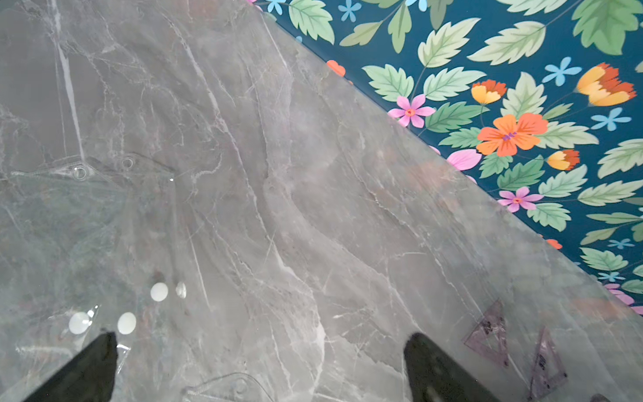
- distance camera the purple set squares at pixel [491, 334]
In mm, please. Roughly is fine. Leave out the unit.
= 423
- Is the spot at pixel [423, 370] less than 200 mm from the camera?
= yes
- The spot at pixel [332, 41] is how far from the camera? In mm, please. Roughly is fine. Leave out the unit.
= 429
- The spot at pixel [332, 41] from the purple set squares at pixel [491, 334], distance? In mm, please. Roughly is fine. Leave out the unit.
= 419
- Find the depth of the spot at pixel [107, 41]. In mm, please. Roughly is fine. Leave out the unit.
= 245
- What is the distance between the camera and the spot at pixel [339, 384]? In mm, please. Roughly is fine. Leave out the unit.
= 281
